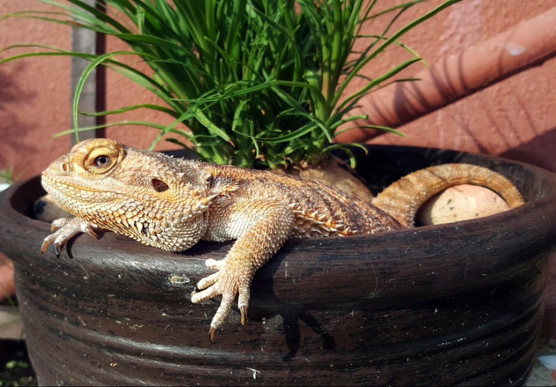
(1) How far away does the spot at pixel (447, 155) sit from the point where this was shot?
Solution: 34.7 centimetres, roughly.
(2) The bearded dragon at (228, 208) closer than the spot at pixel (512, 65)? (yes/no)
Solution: Yes.
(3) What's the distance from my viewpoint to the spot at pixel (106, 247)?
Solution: Its depth is about 21.3 centimetres.
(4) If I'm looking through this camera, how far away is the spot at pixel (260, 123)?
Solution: Approximately 28.9 centimetres.
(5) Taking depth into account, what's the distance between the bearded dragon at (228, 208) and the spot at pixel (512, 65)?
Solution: Approximately 19.1 centimetres.
